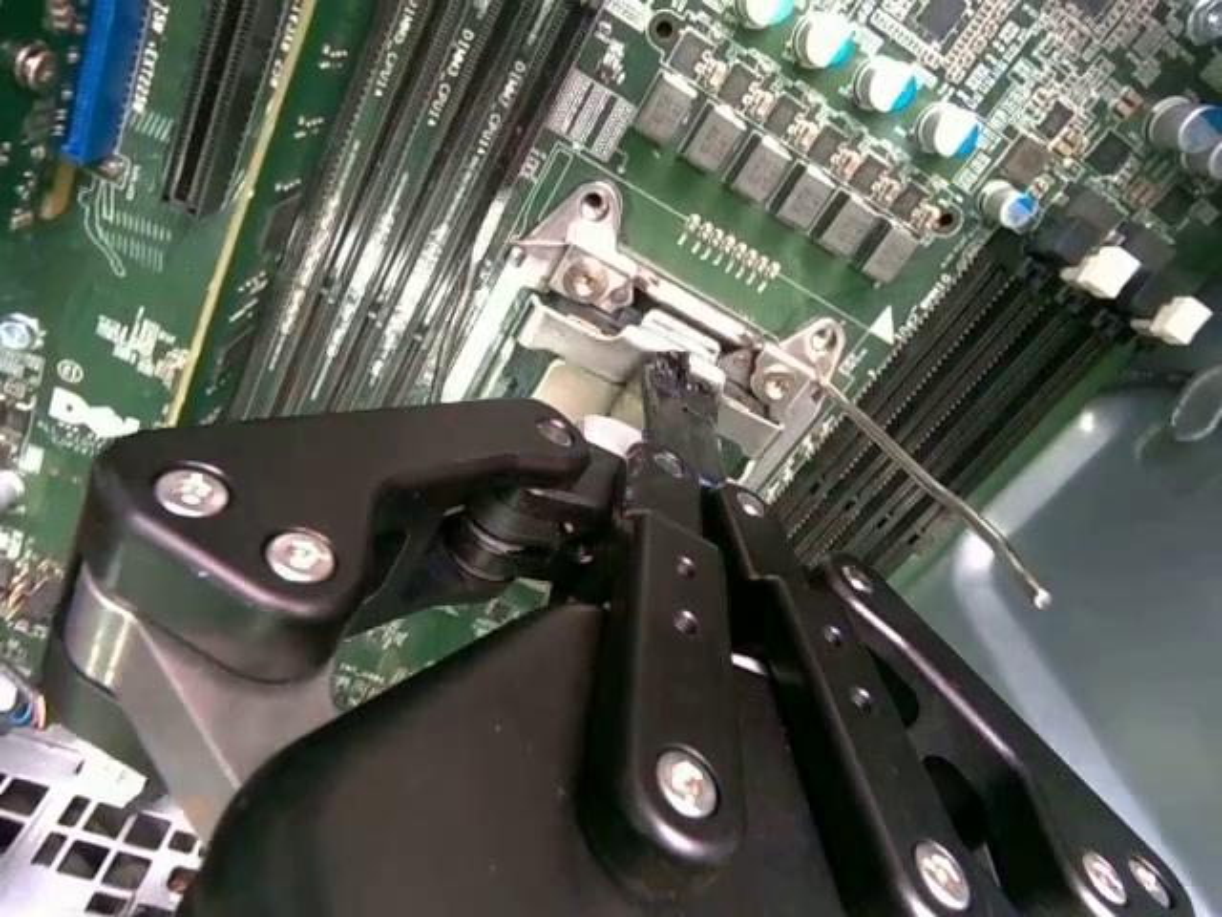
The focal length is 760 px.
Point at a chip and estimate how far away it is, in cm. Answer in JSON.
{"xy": [718, 134], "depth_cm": 13.3}
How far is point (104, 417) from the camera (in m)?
0.17
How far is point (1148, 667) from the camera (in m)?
0.14
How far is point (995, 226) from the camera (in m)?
0.15
